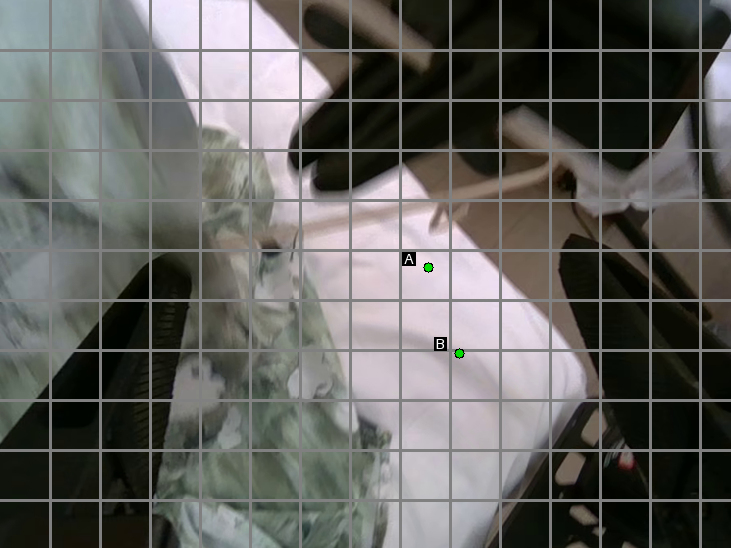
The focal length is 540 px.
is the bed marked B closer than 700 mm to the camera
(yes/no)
Yes
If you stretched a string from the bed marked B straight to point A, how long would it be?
About 95 mm
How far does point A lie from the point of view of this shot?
About 561 mm
